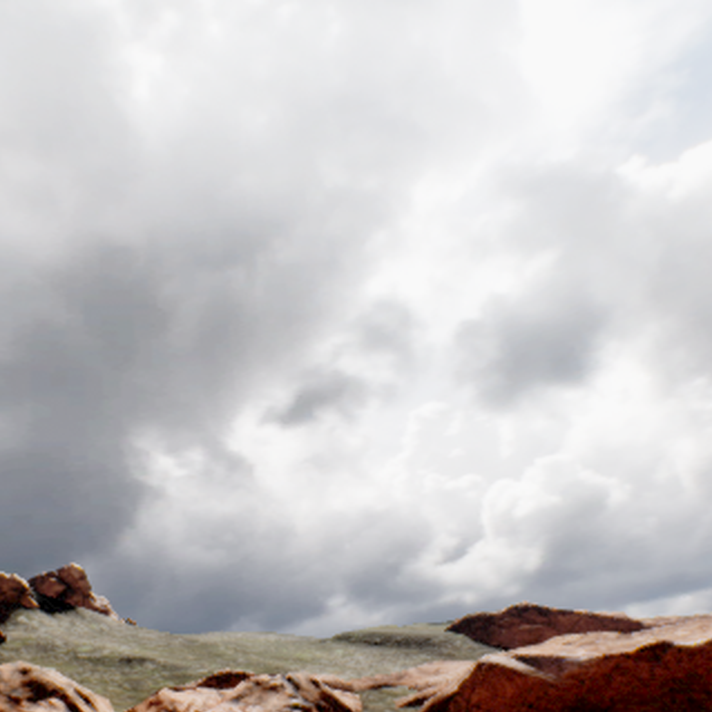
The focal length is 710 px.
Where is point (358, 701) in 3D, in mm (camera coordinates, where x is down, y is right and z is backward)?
(28842, 19, -55837)

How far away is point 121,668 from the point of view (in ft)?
210

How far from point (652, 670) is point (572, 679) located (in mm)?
4902

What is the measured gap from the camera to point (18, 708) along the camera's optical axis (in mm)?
30351

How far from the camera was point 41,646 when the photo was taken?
68.6 meters

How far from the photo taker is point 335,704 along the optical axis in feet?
134

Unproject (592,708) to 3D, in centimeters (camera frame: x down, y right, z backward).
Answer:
(2334, 1512, -4595)

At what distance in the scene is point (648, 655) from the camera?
4598 cm

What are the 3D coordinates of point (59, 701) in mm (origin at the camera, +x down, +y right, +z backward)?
(17542, -14931, -32318)

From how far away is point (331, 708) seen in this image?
40.4 meters

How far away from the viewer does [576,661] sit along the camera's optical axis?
46377 mm

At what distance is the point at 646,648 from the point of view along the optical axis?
151 ft

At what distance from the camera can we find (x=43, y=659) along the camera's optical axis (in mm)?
64271

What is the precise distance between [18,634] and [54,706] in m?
47.2
